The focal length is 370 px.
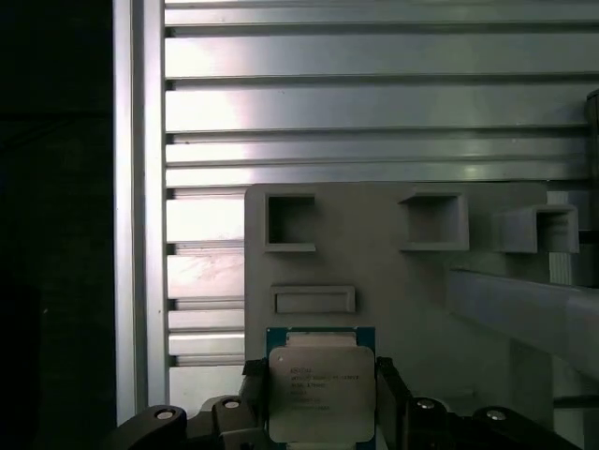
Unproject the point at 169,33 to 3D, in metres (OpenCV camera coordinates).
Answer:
(-0.095, -0.145, 0.273)

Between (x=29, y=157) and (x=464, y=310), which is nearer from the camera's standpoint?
(x=464, y=310)

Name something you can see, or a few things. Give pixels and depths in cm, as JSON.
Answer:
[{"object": "cpu", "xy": [320, 390], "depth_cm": 14.8}]

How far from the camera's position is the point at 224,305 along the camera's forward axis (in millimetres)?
267

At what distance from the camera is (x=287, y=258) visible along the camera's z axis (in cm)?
26.2

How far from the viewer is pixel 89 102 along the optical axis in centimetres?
110.3

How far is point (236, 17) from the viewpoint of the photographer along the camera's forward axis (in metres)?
0.274

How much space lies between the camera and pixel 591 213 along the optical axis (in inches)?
10.70

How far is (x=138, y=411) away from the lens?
10.24 inches

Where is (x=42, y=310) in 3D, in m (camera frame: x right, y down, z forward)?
(-0.755, 0.243, 1.088)

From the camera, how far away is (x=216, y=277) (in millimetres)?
267

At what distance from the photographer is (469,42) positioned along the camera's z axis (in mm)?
275

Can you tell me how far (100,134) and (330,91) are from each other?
105.5 centimetres

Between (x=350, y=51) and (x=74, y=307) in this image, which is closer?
(x=350, y=51)

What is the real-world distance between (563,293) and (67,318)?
125.3 cm

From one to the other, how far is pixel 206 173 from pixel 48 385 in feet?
3.820

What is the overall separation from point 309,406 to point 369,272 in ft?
0.425

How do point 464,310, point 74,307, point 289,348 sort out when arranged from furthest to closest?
point 74,307, point 464,310, point 289,348
